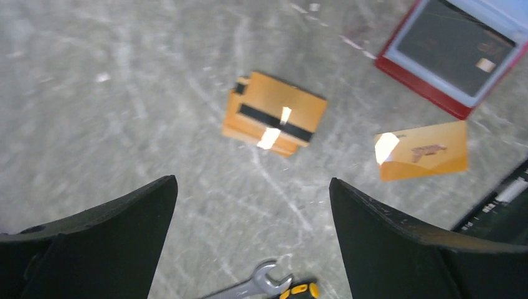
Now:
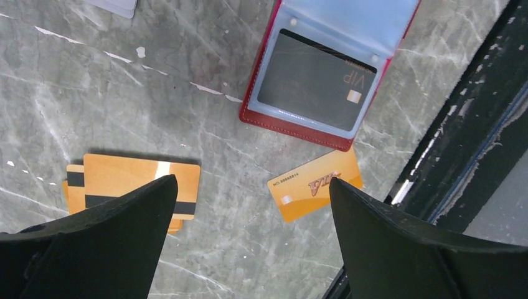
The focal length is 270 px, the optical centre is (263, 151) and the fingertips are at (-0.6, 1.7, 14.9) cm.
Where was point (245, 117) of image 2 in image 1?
[379, 63]
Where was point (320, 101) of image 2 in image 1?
[448, 65]
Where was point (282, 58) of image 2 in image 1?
[428, 17]
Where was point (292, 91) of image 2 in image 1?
[427, 47]
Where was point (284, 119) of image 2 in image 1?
[411, 72]
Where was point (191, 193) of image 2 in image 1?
[311, 124]
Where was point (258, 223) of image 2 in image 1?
[355, 173]
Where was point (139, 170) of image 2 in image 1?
[283, 93]
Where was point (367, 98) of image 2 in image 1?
[499, 69]
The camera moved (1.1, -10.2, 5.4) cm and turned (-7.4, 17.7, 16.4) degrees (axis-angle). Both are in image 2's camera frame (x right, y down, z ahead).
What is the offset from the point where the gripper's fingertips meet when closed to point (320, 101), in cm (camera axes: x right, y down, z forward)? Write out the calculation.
Match in image 1: (448, 65)
Lens distortion: small
With the camera's turn undone = (448, 65) rotated by (7.4, -17.7, -16.4) degrees = (319, 5)
Disparity in y = 5 − 101 = -96 px
Pixels from centre = 5 − 151 = -146 px
Depth = (focal length × move down − pixels from centre × move ahead) ÷ disparity = (270 × (-10.2) − (-146) × 5.4) ÷ (-96) = (-2754 − (-788.4)) ÷ (-96) = -1965.6 ÷ (-96) = 20.5 cm
Right of the camera = (x − centre x) × depth ÷ focal length = (320 − 263) × 20.5 ÷ 270 = 4.3 cm
Down from the camera = (y − centre y) × depth ÷ focal length = (101 − 151) × 20.5 ÷ 270 = -3.8 cm
From the fingertips = (right, down, depth) − fingertips = (4.3, -3.8, 20.5) − (-0.6, 1.7, 14.9) = (4.9, -5.5, 5.6) cm
Between the fingers? no
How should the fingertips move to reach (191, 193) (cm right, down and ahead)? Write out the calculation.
Match in image 1: (311, 124)
Lens distortion: small
With the camera's turn undone = (311, 124) rotated by (7.4, -17.7, -16.4) degrees = (213, 88)
Disparity in y = 88 − 193 = -105 px
Pixels from centre = 88 − 151 = -63 px
Depth = (focal length × move down − pixels from centre × move ahead) ÷ disparity = (270 × (-10.2) − (-63) × 5.4) ÷ (-105) = (-2754 − (-340.2)) ÷ (-105) = -2413.8 ÷ (-105) = 23.0 cm
Right of the camera = (x − centre x) × depth ÷ focal length = (191 − 263) × 23.0 ÷ 270 = -6.1 cm
Down from the camera = (y − centre y) × depth ÷ focal length = (193 − 151) × 23.0 ÷ 270 = 3.6 cm
From the fingertips = (right, down, depth) − fingertips = (-6.1, 3.6, 23.0) − (-0.6, 1.7, 14.9) = (-5.5, 1.9, 8.1) cm
Between the fingers? no
